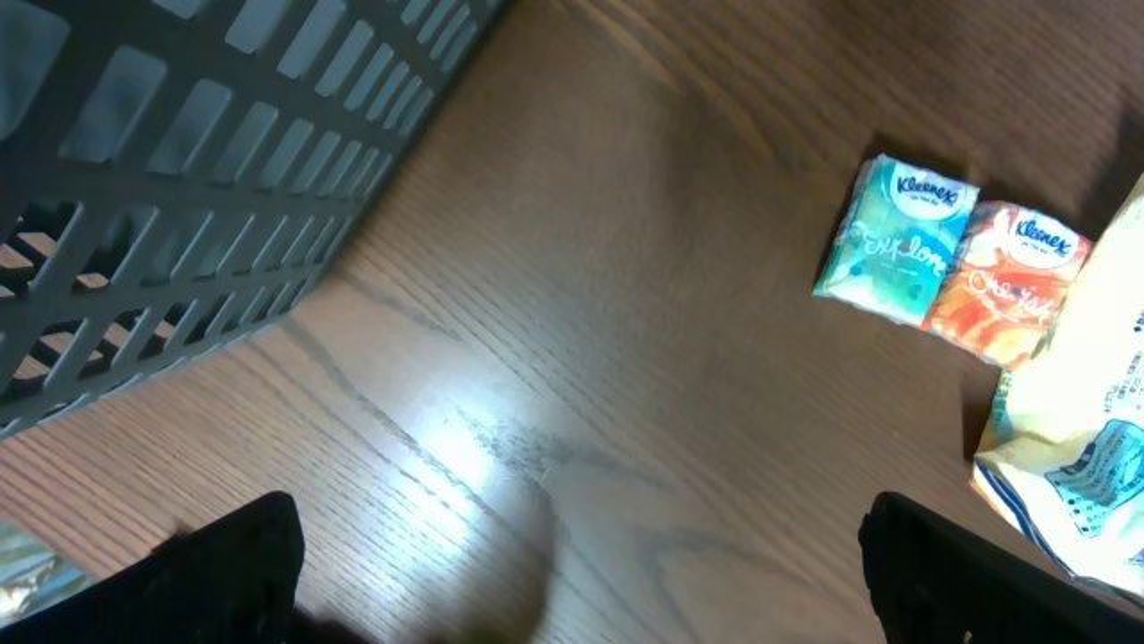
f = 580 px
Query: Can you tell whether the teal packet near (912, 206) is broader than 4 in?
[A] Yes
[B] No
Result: [B]
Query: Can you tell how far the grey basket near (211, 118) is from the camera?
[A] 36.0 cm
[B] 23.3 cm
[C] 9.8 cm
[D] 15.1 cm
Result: [D]
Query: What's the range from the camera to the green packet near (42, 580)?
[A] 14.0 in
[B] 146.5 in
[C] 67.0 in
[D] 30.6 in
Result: [A]
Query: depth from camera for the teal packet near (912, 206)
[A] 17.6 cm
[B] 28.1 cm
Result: [B]
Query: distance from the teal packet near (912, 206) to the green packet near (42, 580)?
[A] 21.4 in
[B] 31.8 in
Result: [A]
